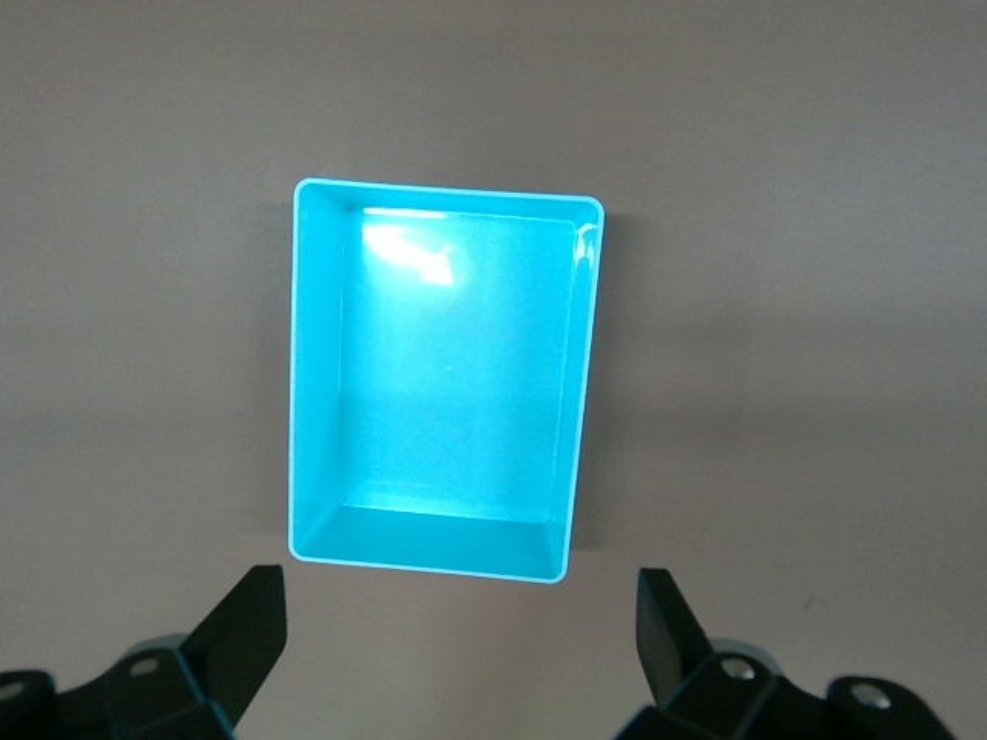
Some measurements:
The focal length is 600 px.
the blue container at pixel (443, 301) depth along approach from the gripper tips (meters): 0.423
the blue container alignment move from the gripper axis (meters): 0.043 left / 0.098 up
